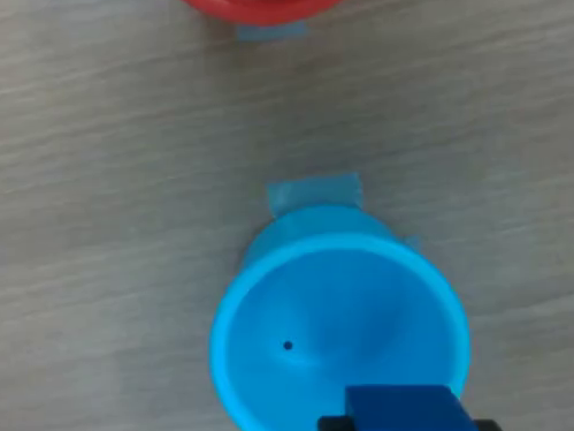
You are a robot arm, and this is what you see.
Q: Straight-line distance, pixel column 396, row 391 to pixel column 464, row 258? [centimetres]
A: 18.1 centimeters
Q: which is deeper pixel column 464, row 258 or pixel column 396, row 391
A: pixel column 464, row 258
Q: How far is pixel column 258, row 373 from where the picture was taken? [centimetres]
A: 31.2 centimeters
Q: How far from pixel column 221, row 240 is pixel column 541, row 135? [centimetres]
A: 15.5 centimeters
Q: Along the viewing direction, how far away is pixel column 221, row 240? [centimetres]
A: 33.5 centimeters
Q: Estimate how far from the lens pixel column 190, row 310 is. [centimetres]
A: 34.4 centimeters
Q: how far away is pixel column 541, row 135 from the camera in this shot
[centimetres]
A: 32.6 centimeters
